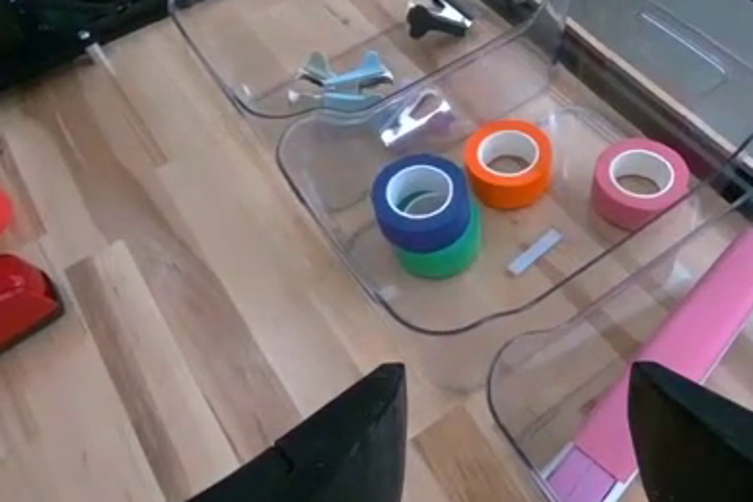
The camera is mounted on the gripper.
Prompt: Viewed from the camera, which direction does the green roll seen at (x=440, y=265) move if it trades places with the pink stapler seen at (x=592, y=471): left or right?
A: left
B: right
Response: B

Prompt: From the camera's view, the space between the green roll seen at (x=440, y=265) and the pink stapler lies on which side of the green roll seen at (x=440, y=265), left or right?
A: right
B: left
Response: A

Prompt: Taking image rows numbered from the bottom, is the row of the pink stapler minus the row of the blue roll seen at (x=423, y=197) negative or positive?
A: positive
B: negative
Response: B

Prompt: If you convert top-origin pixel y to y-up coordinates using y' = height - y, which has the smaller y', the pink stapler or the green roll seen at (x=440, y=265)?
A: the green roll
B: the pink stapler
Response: B

